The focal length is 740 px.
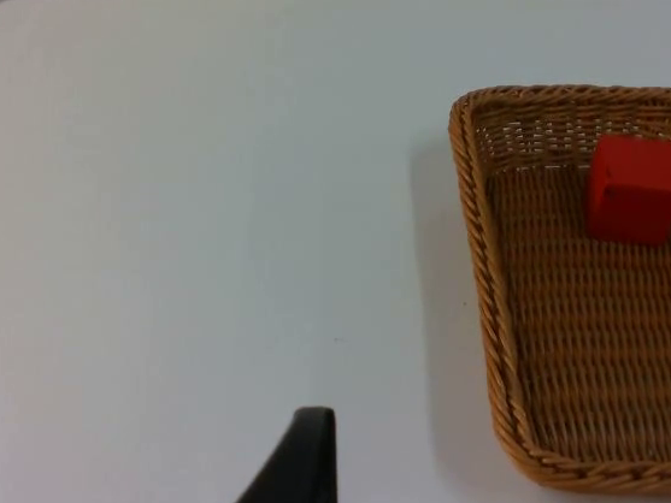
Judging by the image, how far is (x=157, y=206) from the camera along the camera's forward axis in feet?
1.792

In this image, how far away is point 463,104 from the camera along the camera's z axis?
1.678 feet

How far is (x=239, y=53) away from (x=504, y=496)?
1.475 ft

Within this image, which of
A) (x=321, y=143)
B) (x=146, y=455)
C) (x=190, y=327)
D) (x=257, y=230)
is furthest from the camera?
(x=321, y=143)

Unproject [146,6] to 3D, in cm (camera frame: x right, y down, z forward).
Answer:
(-18.1, -23.6, 72.2)

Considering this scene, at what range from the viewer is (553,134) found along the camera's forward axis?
534mm

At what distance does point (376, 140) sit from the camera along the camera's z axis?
58.9 cm

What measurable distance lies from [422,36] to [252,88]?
0.168 meters

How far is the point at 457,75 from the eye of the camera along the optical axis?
25.32 inches

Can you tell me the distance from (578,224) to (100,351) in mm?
326

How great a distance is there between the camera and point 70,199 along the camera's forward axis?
553 mm

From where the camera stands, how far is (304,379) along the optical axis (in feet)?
1.470

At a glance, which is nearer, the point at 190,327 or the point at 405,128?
the point at 190,327

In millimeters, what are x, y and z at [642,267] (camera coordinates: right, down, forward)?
(201, 11, 480)

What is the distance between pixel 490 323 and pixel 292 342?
133mm

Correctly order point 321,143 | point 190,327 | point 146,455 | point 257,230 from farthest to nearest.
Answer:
point 321,143 → point 257,230 → point 190,327 → point 146,455

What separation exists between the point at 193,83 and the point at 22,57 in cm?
16.1

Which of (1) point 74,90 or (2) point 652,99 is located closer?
(2) point 652,99

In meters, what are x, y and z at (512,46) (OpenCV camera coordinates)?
(0.161, -0.186, 0.670)

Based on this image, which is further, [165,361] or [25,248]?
[25,248]

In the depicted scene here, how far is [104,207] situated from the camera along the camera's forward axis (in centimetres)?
54.6

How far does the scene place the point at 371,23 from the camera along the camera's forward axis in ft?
2.287

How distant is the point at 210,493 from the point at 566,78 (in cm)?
45.2
